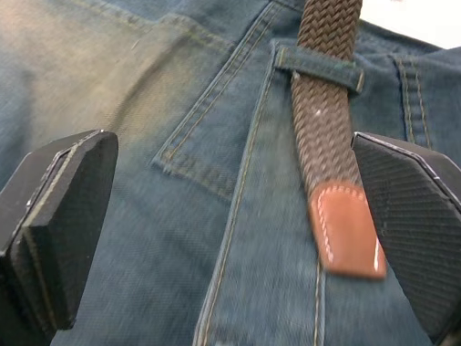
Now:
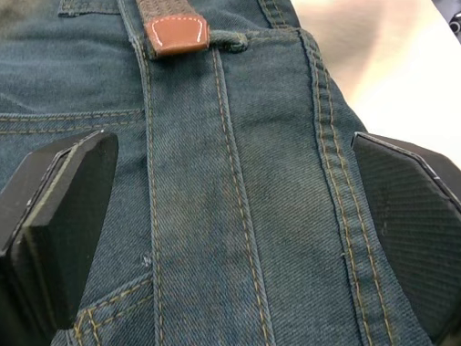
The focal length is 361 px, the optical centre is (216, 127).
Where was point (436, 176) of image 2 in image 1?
on the gripper
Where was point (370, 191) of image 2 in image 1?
on the gripper
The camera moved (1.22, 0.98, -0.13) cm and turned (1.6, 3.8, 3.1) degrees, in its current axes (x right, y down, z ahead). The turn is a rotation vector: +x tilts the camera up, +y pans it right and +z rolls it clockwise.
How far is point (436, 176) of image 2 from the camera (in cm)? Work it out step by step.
Same point in image 1: it moves with the camera, so can't triangulate
Estimated depth ≈ 7.0 cm
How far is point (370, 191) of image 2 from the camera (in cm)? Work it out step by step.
Same point in image 1: it moves with the camera, so can't triangulate
Estimated depth ≈ 9.4 cm
